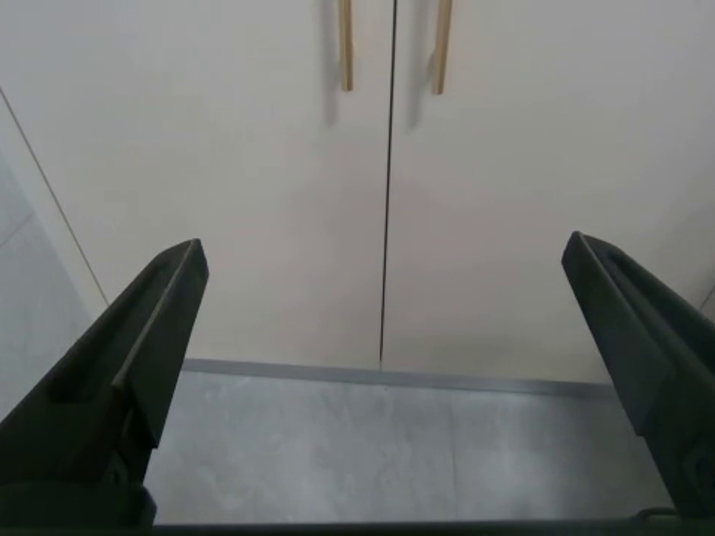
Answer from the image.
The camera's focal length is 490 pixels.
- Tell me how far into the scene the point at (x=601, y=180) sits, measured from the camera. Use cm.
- 46.5 cm.
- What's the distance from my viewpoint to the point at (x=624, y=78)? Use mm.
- Depth: 398 mm.
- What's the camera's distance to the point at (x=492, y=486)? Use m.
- Maybe 0.681 m.
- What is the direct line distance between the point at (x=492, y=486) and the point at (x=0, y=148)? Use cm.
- That's roughly 73.7 cm.
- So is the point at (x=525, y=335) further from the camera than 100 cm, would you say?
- No
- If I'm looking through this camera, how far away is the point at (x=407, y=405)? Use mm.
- It's about 759 mm away.
